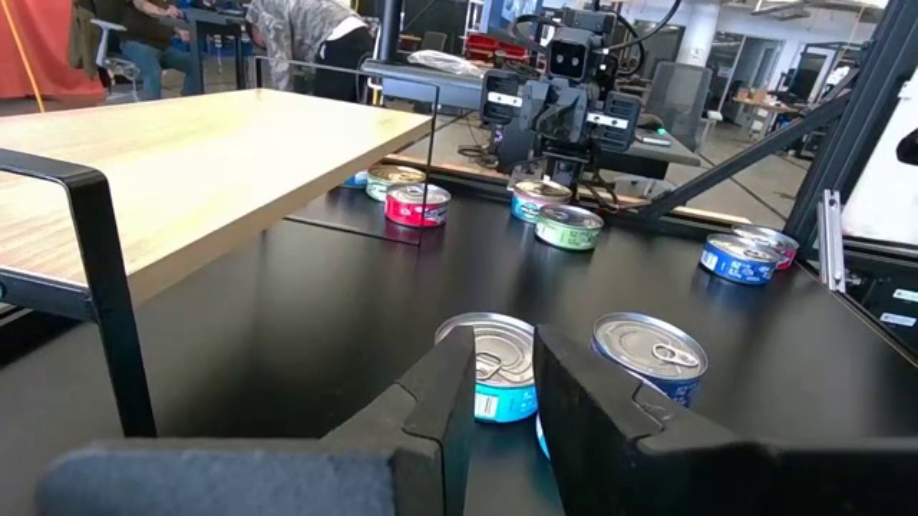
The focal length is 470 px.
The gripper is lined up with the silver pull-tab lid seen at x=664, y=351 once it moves 15 cm right and 13 cm down.
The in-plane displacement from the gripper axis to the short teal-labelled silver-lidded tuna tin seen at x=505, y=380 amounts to 2 cm right and 12 cm down.
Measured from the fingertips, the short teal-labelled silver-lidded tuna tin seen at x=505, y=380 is 21 cm away.
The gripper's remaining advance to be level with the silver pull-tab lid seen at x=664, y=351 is 22 cm.
